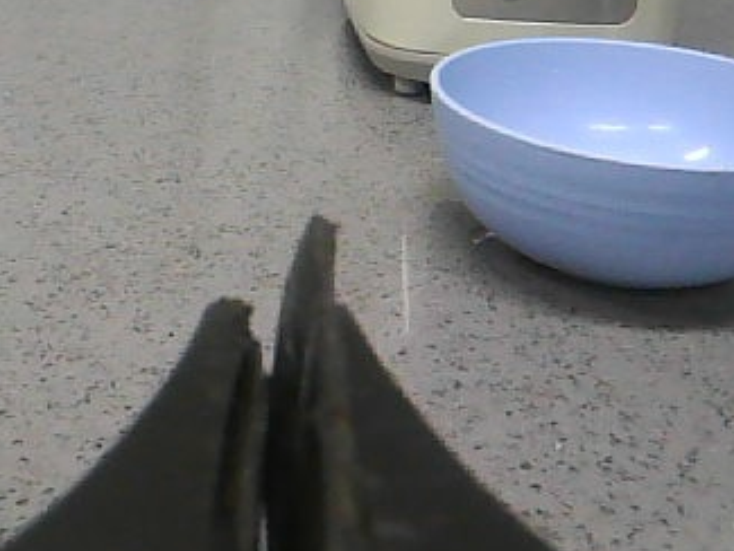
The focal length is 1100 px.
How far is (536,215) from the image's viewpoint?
0.335 m

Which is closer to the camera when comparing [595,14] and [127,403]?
[127,403]

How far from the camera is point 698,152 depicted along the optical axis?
0.416 metres

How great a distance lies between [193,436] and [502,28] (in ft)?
1.417

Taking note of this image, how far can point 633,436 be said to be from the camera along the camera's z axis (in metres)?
0.294

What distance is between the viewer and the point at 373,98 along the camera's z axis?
526 mm

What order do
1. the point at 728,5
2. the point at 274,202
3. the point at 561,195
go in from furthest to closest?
the point at 728,5, the point at 274,202, the point at 561,195

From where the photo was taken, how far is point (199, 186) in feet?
1.367

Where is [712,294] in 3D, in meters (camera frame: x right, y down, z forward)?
(0.110, 0.005, 0.369)

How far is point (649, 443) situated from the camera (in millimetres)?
292

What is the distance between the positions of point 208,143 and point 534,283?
160 millimetres

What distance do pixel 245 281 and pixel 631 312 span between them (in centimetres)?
12.0

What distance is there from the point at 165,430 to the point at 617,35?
1.472 feet

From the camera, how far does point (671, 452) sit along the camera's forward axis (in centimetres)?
28.9

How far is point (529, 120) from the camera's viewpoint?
42.2cm

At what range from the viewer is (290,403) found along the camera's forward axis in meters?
0.112

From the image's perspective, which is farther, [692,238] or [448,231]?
[448,231]

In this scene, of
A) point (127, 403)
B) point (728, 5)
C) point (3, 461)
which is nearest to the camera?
point (3, 461)

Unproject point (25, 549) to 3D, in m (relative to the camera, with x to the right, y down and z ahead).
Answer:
(-0.022, 0.017, 0.073)

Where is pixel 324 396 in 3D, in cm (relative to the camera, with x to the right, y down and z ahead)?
(-0.4, 1.1, 10.0)

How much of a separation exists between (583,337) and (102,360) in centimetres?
14.0

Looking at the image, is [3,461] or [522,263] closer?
[3,461]
